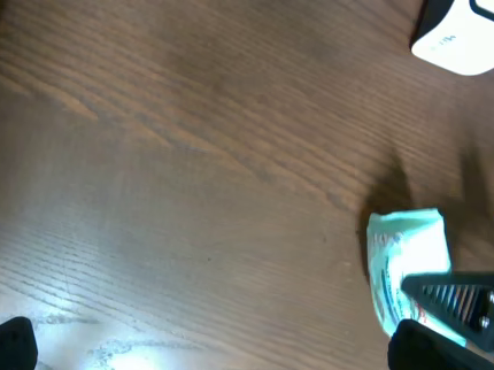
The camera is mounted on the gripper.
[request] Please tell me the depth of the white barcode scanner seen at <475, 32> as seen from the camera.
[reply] 351mm
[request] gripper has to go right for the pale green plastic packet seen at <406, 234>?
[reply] Yep
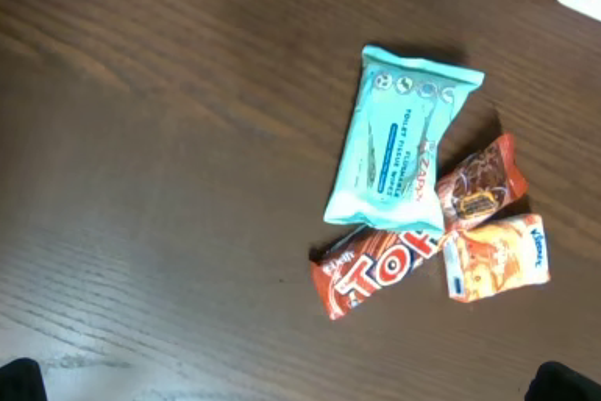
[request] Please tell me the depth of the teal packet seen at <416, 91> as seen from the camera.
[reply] 346mm
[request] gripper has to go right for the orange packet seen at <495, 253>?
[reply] Yep
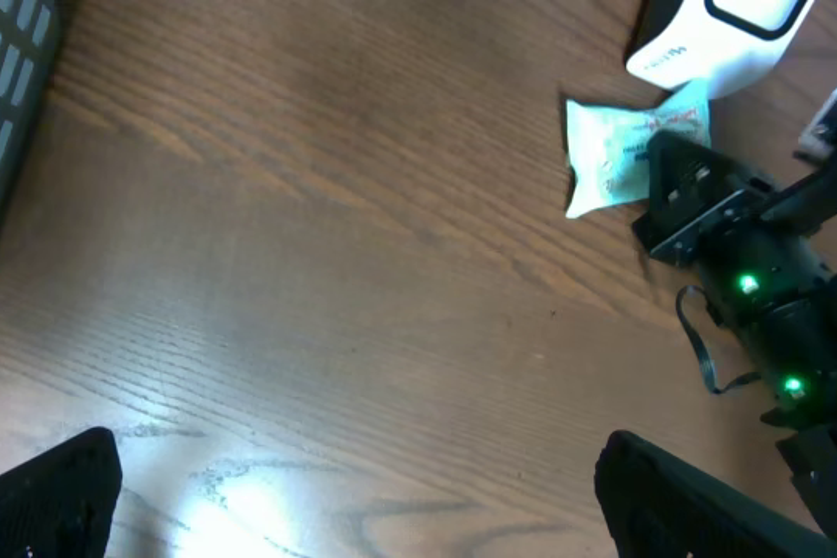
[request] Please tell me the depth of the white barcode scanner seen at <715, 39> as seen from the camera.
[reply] 348mm
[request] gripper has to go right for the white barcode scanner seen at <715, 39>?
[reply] Yep
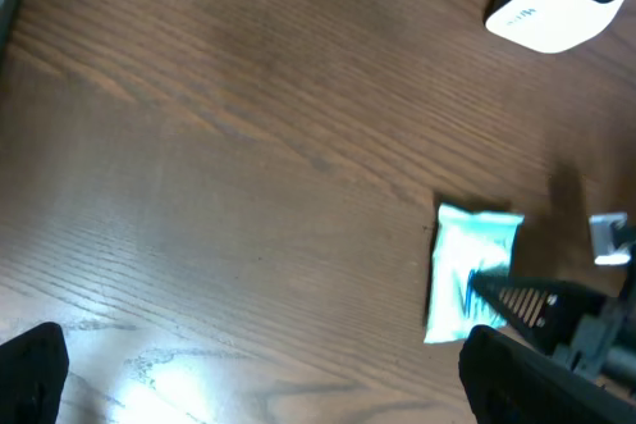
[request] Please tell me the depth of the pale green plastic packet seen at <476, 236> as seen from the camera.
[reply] 412mm
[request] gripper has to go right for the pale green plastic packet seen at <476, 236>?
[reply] Yep
